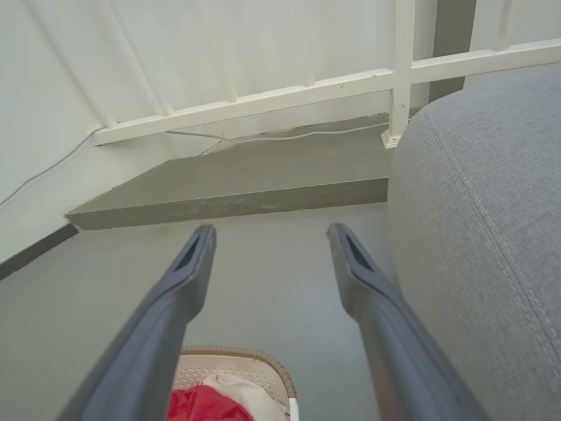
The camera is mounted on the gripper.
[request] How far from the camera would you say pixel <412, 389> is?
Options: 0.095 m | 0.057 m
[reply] 0.057 m
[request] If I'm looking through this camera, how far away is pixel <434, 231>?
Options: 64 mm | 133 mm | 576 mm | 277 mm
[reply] 277 mm
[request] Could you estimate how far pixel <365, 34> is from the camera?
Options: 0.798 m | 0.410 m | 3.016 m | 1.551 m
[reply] 0.798 m
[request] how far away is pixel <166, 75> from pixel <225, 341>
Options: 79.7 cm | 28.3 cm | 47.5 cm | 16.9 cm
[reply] 79.7 cm
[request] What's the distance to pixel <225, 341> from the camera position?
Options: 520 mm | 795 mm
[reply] 520 mm
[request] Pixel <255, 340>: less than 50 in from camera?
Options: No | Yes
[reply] Yes
